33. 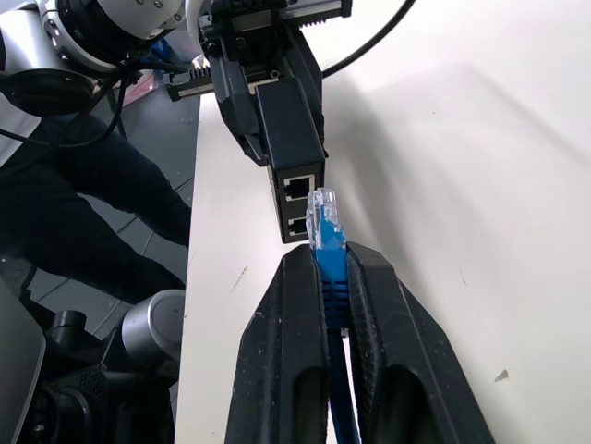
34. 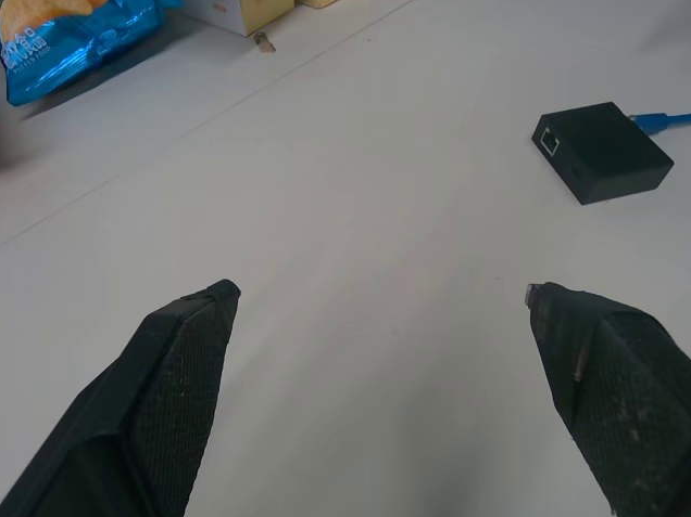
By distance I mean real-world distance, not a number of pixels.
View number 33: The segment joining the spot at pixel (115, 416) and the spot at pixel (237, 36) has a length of 329 millimetres.
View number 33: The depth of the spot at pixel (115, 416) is 321 millimetres.
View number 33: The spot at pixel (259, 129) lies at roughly 136 millimetres from the camera.
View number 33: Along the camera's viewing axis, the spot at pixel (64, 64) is 256 millimetres out.
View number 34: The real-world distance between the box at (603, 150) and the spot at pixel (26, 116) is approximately 365 millimetres.
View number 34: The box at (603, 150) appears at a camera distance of 217 millimetres.
